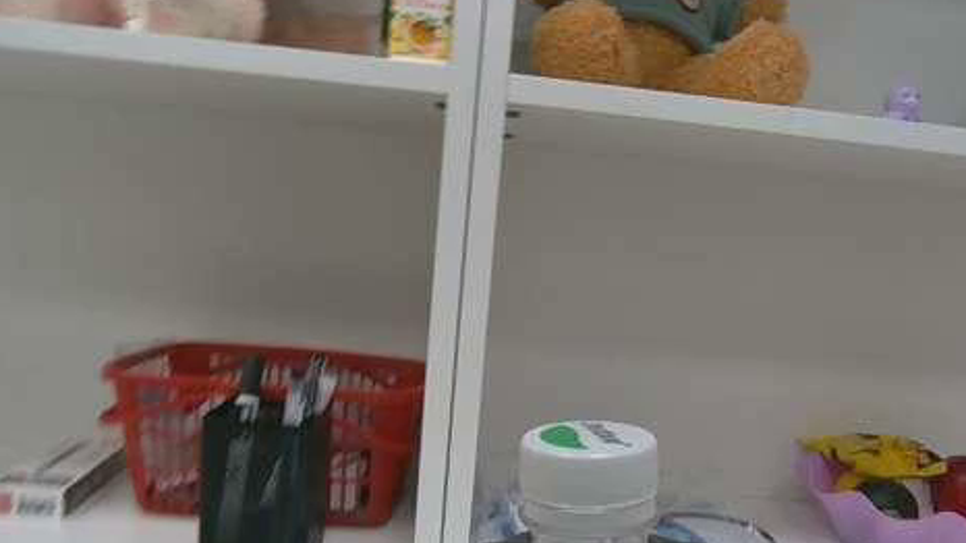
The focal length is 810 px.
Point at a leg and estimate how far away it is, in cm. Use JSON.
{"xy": [583, 42], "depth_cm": 52.9}
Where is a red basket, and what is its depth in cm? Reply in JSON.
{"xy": [168, 388], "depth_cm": 59.6}
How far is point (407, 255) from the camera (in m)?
0.77
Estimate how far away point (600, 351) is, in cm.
80.2
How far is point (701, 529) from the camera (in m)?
0.66
